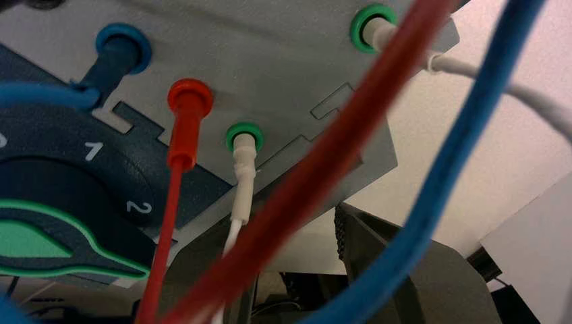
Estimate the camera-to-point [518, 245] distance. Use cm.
34.2 cm from the camera.

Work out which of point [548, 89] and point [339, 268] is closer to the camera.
Pretty sure it's point [548, 89].

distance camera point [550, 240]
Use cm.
31.6 cm or so.

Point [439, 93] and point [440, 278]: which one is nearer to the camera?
The nearer one is point [440, 278].

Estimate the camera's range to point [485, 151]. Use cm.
27.0 cm, roughly.

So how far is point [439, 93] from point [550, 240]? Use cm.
It's about 24.5 cm.

